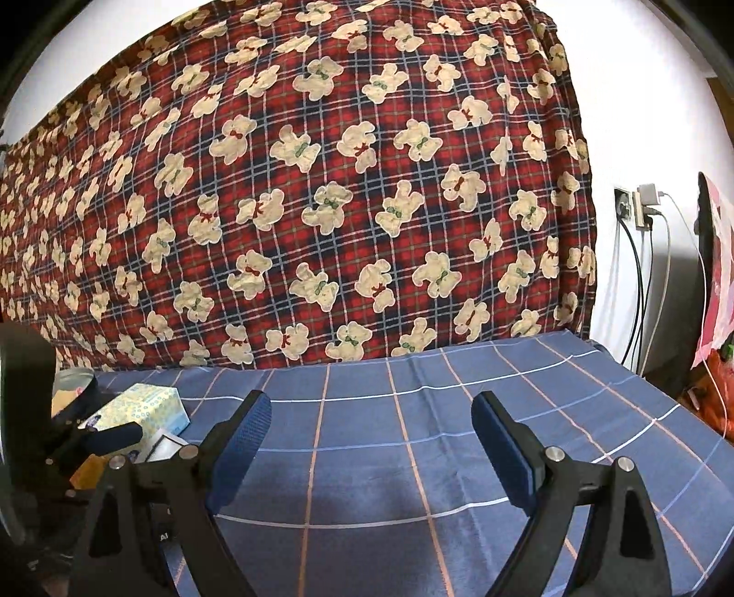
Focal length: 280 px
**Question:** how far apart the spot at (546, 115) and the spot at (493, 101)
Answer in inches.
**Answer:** Around 4.9 inches.

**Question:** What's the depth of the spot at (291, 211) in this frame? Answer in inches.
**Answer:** Around 14.6 inches.

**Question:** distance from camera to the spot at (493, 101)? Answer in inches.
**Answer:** Around 13.1 inches.

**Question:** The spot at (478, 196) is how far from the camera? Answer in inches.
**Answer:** Around 15.1 inches.

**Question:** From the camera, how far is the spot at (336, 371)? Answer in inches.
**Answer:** Around 16.4 inches.

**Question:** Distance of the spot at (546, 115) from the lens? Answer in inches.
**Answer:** Around 13.5 inches.

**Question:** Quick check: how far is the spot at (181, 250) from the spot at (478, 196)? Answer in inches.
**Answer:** Around 18.4 inches.

